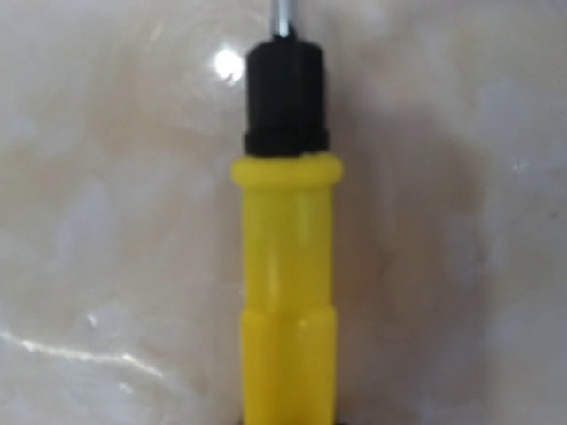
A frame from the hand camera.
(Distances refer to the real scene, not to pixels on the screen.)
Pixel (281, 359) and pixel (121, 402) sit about 2 in from each other.
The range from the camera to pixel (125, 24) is 3 in.
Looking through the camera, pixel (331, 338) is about 3 in away.
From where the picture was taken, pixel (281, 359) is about 3 in away.
